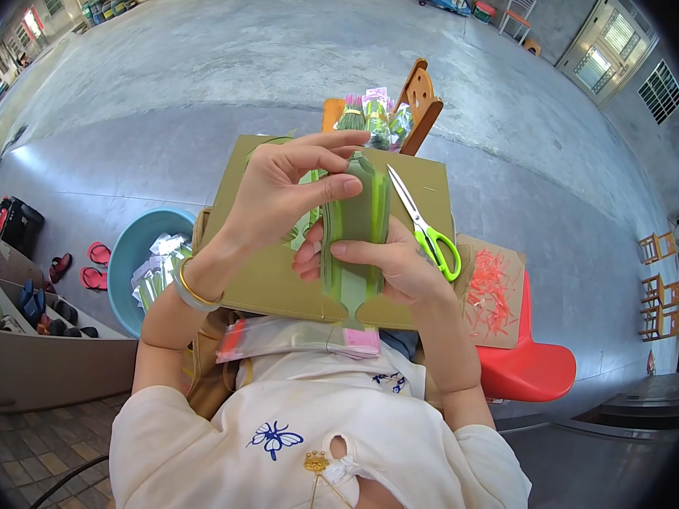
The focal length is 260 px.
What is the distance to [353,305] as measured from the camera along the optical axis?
235 millimetres

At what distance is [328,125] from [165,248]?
63.8cm

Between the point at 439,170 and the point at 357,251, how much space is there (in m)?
0.393

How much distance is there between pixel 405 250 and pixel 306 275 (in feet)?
0.310

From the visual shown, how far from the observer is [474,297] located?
2.040 feet

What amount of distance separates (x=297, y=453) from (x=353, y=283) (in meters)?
0.161

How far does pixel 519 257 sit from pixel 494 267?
0.111 metres

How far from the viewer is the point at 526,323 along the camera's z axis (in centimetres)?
62.4

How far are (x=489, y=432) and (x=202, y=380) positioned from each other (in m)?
0.393

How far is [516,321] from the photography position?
620 mm

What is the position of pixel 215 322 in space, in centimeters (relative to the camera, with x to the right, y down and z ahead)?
(-22.9, 12.8, 43.2)

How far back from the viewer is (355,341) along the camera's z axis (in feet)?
1.168

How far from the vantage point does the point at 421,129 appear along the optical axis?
0.643 m

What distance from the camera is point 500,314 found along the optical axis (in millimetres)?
622

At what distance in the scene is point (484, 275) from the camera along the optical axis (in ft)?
2.092

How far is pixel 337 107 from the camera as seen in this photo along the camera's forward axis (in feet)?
2.701

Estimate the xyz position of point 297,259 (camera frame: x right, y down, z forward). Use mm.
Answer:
(-35, 4, 216)

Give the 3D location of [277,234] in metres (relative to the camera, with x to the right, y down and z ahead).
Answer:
(-0.044, -0.014, 0.183)
